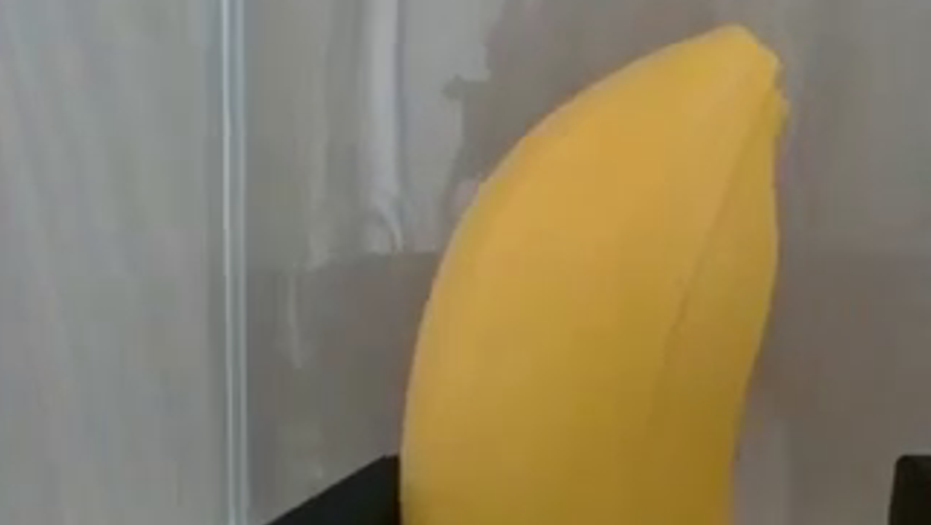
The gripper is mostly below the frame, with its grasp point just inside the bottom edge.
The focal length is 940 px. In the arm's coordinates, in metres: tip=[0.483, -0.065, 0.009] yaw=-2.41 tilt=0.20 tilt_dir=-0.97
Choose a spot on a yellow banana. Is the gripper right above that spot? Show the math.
Yellow banana: at (601, 393)
Spot straight below the gripper: (665, 506)
Offset right in the image ~ -0.009 m
Offset up in the image ~ 0.019 m
Image right, in the arm's axes = (cos(yaw), sin(yaw)) = (cos(-2.41), sin(-2.41)) = (-0.744, -0.668)
Image up, in the arm's axes = (-sin(yaw), cos(yaw)) = (0.668, -0.744)
Move = offset right * image right + offset up * image up = -0.009 * (-0.744, -0.668) + 0.019 * (0.668, -0.744) = (0.019, -0.008) m
New position = tip + move = (0.483, -0.065) + (0.019, -0.008) = (0.502, -0.073) m
Distance to move = sqrt(0.019**2 + (-0.008)**2) = 0.021 m
Lined up (within 0.02 m)? 0.021 >= 0.02, so no
